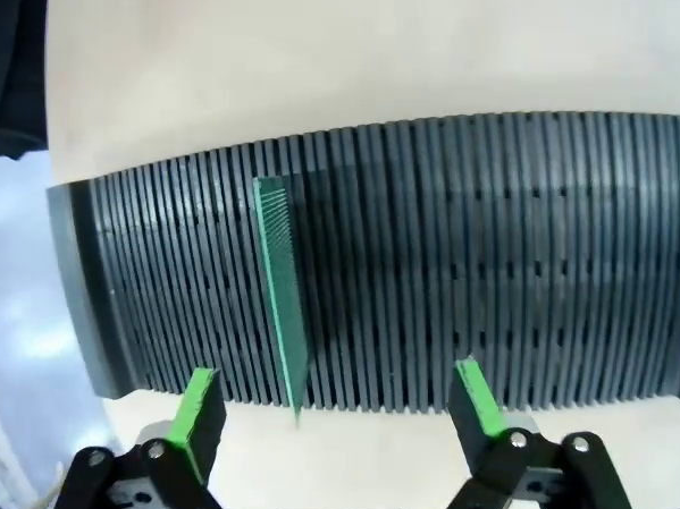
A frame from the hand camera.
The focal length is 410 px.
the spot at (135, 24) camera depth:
26.0 cm
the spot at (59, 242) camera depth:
26.7 cm
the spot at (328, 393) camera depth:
26.3 cm
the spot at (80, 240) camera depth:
26.7 cm
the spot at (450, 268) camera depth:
22.3 cm
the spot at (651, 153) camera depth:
17.7 cm
